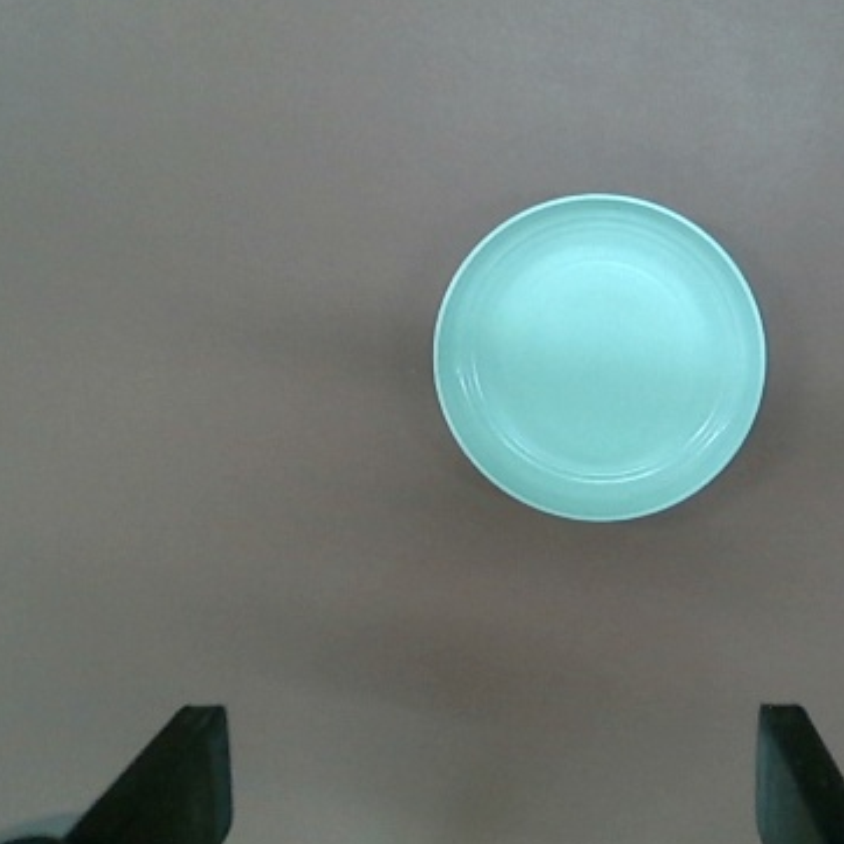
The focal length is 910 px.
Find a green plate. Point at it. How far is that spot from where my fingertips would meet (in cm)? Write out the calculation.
Where the fingertips would meet: pixel (496, 725), depth ~ 16.4 cm
Green plate: pixel (600, 327), depth ~ 54.9 cm
Forward = object depth - fingertip depth = 54.9 - 16.4 = 38.5 cm
Right of the fingertips ~ 3.9 cm
Down from the fingertips ~ -9.6 cm
Distance = sqrt(forward**2 + right**2 + down**2) = sqrt(38.5**2 + 3.9**2 + (-9.6)**2) = 39.9 cm
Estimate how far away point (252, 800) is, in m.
0.65
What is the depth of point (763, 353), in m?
0.52
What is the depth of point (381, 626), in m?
0.61
